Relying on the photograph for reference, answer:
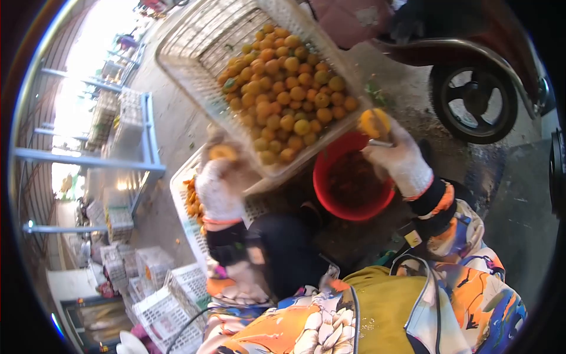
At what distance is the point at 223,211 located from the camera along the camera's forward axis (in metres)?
0.252

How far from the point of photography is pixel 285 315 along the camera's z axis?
0.205 m

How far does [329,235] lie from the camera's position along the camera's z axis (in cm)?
73.9

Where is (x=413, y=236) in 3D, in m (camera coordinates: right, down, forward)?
(0.198, 0.099, 0.226)

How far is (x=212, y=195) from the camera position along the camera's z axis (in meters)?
0.243

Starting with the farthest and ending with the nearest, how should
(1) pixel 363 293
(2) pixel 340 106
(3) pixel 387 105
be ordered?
(3) pixel 387 105 → (2) pixel 340 106 → (1) pixel 363 293

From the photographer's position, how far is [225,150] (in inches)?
11.42

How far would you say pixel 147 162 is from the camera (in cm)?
117.0

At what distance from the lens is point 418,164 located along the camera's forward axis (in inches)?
7.93

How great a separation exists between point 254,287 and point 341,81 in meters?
0.531

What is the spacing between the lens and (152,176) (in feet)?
3.996

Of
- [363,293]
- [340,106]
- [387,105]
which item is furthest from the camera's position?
[387,105]

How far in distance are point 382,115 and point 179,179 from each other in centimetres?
85.8

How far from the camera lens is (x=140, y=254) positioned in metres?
1.017

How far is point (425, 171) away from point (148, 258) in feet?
5.628

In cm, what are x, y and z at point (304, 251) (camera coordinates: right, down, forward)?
(4.0, 20.3, 44.5)

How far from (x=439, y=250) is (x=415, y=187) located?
120mm

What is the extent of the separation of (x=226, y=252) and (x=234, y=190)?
10.3 centimetres

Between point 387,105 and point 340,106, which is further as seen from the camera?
point 387,105

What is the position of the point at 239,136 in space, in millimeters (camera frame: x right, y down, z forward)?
(-138, -105, 489)

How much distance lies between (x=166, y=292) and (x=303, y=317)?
2.518ft

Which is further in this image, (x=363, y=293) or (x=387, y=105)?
(x=387, y=105)
